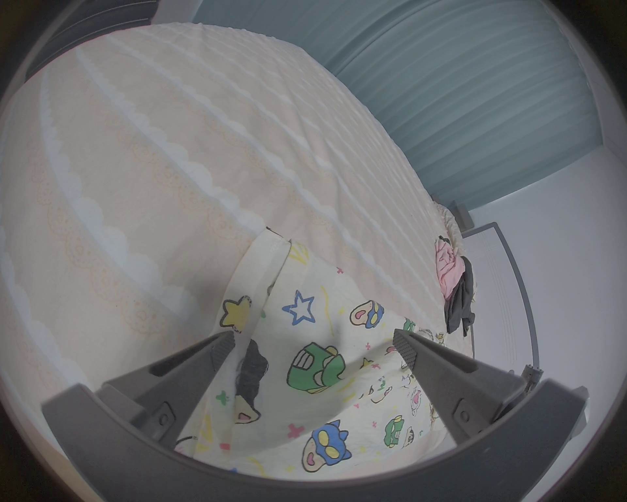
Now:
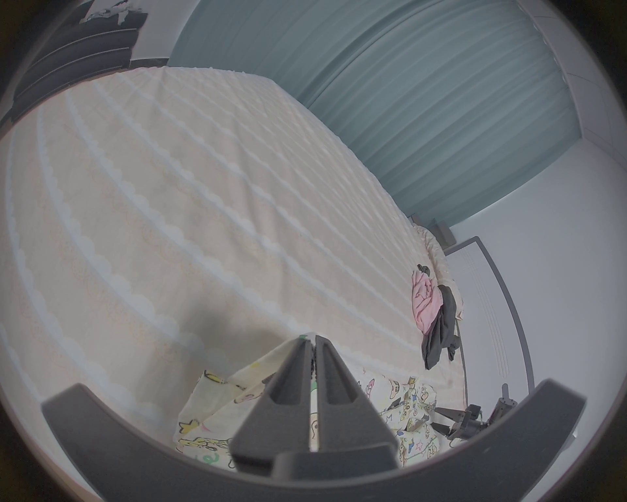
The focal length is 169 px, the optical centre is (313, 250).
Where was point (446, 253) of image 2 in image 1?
[463, 235]
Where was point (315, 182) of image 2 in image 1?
[352, 132]
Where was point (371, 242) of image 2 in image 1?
[402, 198]
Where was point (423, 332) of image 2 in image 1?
[445, 297]
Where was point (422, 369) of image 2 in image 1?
[445, 330]
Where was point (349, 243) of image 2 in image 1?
[385, 190]
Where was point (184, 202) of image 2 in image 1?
[244, 109]
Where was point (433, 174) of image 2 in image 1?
[456, 154]
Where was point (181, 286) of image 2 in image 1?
[243, 168]
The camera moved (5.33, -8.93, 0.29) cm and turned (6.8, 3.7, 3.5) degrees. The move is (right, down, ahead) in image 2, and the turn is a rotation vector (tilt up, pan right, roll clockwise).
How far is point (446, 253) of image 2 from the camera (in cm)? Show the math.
In image 1: (463, 235)
Lens distortion: too large to triangulate
Depth ≈ 134.2 cm
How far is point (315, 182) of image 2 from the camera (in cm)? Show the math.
In image 1: (352, 132)
Lens distortion: too large to triangulate
Depth ≈ 41.8 cm
